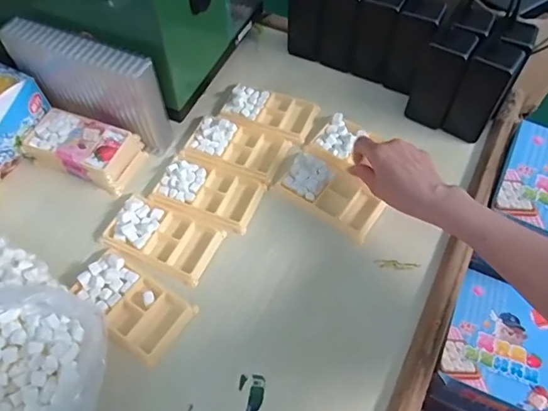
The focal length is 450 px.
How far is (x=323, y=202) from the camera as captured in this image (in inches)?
22.61

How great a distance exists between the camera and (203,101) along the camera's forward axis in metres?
0.682

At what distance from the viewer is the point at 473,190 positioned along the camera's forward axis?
1.930ft

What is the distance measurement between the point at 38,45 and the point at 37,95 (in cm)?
8.1

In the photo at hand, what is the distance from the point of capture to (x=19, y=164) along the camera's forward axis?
603 mm

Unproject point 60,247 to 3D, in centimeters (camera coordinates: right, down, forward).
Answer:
(-26.4, 5.2, 55.5)

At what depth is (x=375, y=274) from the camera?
0.530m

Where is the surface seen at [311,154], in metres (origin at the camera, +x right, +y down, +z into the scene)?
(0.051, -0.069, 0.611)

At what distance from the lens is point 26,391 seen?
42.4cm

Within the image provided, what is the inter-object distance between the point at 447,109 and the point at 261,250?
32.1cm

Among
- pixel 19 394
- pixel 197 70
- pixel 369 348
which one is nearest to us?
pixel 19 394

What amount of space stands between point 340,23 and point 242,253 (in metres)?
0.366

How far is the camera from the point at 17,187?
0.588 meters

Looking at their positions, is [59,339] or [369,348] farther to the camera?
[369,348]

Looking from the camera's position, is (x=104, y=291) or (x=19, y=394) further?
(x=104, y=291)

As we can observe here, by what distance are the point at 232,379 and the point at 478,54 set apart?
18.42 inches

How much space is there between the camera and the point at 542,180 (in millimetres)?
576

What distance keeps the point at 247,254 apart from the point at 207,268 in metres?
0.050

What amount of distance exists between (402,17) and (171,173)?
36.9 centimetres

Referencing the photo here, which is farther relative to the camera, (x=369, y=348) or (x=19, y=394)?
(x=369, y=348)

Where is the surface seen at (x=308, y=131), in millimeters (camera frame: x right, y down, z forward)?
(50, -106, 641)

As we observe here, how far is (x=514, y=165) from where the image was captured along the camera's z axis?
0.596 m

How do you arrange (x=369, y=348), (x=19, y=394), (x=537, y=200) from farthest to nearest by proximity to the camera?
(x=537, y=200) → (x=369, y=348) → (x=19, y=394)
